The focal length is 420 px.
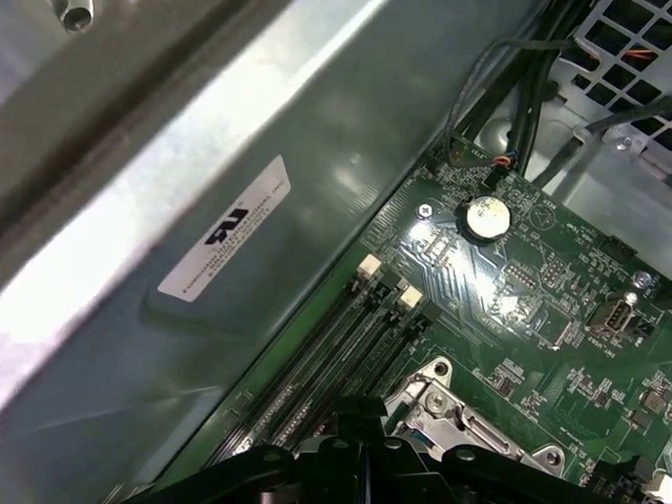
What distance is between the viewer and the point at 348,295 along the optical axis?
182 mm

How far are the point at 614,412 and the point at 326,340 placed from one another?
4.96 inches

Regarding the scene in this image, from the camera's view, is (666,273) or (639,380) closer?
(639,380)

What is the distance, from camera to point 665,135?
0.20m

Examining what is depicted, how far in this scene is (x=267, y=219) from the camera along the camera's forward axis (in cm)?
8.7

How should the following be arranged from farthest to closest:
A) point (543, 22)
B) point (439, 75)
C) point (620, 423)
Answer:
1. point (543, 22)
2. point (620, 423)
3. point (439, 75)

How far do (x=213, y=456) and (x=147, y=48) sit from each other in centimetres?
17.0

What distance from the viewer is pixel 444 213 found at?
194mm

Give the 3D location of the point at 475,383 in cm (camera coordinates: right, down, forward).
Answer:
(5.9, 5.4, 17.6)

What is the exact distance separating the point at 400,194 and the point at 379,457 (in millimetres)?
121

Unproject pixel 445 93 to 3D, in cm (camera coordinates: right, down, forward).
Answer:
(4.2, -6.2, 15.6)

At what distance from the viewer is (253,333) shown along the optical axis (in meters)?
0.15

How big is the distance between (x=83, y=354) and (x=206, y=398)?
4.48 inches

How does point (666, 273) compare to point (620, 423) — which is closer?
point (620, 423)

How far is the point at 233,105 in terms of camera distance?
0.04 meters

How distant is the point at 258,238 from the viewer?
0.296 ft

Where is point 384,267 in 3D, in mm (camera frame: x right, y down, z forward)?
(22, 5, 188)

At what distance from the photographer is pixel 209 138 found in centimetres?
3.7

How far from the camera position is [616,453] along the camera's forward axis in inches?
6.68

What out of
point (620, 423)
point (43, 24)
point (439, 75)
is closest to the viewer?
point (439, 75)

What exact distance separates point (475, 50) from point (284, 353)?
141mm

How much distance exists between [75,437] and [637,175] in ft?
0.85

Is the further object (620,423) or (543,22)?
(543,22)
